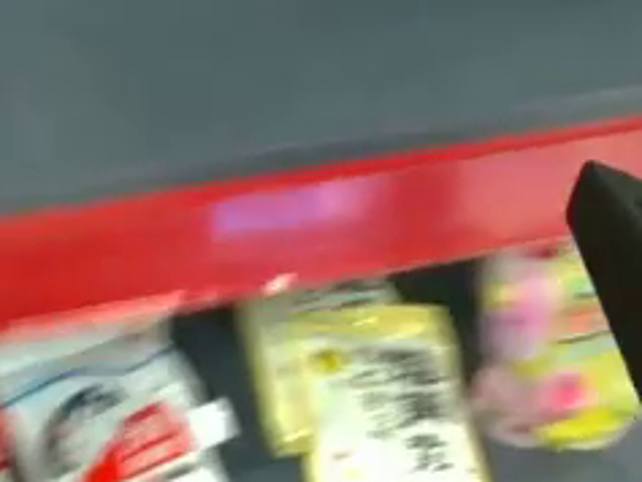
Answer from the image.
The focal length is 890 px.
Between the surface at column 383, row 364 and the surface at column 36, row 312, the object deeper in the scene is the surface at column 383, row 364.
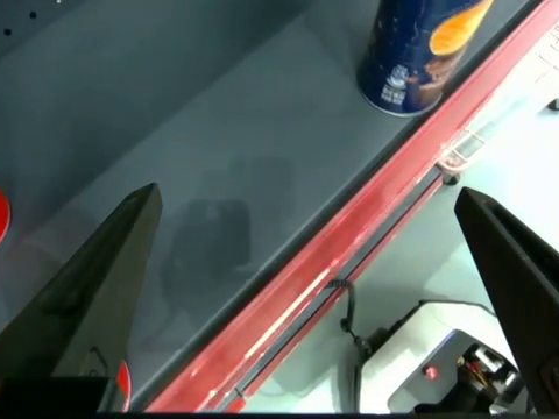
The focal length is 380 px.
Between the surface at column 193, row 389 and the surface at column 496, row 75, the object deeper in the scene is the surface at column 496, row 75.
